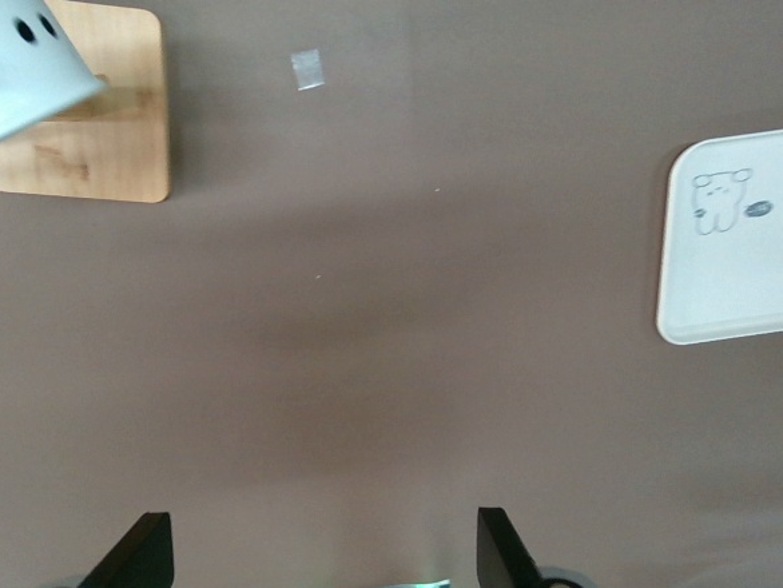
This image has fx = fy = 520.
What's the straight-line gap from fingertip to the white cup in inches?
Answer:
9 in.
